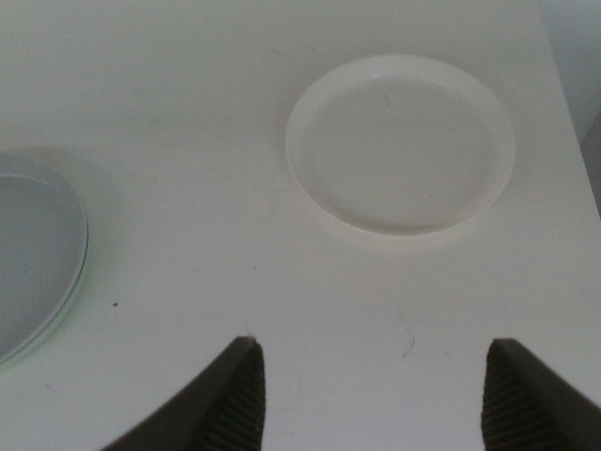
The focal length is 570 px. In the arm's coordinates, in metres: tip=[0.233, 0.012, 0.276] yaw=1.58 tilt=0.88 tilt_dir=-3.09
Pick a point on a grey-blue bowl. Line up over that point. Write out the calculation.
Grey-blue bowl: pixel (3, 271)
Spot straight below the gripper: below the image
Error right in the image ≈ -0.277 m
Error up in the image ≈ 0.151 m
Image right, in the arm's axes = (cos(yaw), sin(yaw)) = (cos(1.58), sin(1.58)) = (-0.009, 1.000)
Image up, in the arm's axes = (-sin(yaw), cos(yaw)) = (-1.000, -0.009)
Move = error right × image right + error up × image up = -0.277 × (-0.009, 1.000) + 0.151 × (-1.000, -0.009) = (-0.149, -0.278) m
New position = tip + move = (0.233, 0.012) + (-0.149, -0.278) = (0.084, -0.266) m
Distance to move = √((-0.149)² + (-0.278)²) = 0.315 m
Already lined up (within 0.02 m)? 0.315 ≥ 0.02, so no
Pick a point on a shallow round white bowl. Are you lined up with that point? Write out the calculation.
Shallow round white bowl: pixel (400, 143)
Spot straight below the gripper: below the image
Error right in the image ≈ 0.024 m
Error up in the image ≈ 0.268 m
Image right, in the arm's axes = (cos(yaw), sin(yaw)) = (cos(1.58), sin(1.58)) = (-0.009, 1.000)
Image up, in the arm's axes = (-sin(yaw), cos(yaw)) = (-1.000, -0.009)
Move = error right × image right + error up × image up = 0.024 × (-0.009, 1.000) + 0.268 × (-1.000, -0.009) = (-0.268, 0.022) m
New position = tip + move = (0.233, 0.012) + (-0.268, 0.022) = (-0.035, 0.034) m
Distance to move = √((-0.268)² + 0.022²) = 0.269 m
Lined up (within 0.02 m)? 0.269 ≥ 0.02, so no
